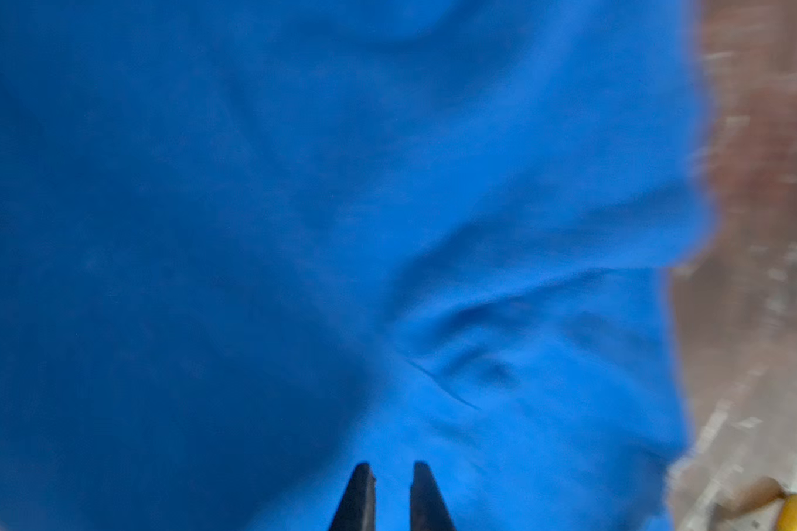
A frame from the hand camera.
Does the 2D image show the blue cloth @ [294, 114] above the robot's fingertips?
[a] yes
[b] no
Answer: a
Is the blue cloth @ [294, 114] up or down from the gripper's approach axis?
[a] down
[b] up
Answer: b
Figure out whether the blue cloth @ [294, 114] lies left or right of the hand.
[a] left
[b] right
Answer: a
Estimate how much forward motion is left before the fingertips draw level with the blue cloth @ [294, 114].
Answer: 2.5 centimeters
